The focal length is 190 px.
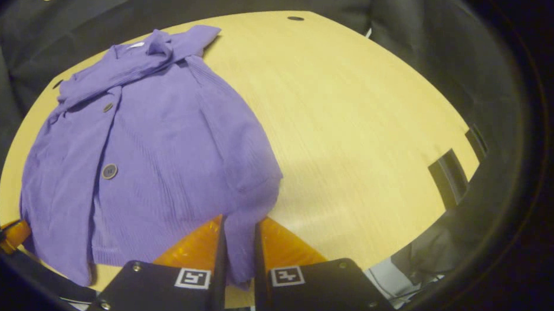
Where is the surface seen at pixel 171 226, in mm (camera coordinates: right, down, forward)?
(-78, 66, 122)

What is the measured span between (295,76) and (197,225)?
0.233m

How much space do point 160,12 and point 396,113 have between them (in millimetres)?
711

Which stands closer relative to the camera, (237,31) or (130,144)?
(130,144)

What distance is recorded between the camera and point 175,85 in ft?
0.687

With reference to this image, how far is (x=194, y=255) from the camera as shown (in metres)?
0.083

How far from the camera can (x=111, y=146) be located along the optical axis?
0.486 ft

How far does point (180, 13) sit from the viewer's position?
39.0 cm

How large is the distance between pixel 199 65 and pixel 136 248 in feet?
0.876

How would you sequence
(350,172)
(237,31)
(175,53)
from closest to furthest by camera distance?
(350,172) → (175,53) → (237,31)

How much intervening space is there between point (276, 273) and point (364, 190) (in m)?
0.118

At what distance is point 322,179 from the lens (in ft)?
0.525

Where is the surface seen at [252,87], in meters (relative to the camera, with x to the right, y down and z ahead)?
(-0.029, -0.097, 0.223)

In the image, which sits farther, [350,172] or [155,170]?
[350,172]

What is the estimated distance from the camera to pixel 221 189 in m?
0.144

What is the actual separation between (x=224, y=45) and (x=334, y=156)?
311 millimetres

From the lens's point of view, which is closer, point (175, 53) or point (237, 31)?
point (175, 53)

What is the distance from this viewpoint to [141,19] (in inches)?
13.56

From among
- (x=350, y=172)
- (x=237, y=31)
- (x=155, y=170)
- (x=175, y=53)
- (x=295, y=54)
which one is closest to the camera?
(x=155, y=170)

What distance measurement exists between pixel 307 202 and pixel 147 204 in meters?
0.131

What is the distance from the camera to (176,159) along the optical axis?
0.503 ft

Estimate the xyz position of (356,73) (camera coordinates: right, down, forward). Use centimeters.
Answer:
(13.4, -14.2, 25.9)

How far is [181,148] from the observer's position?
16.0cm
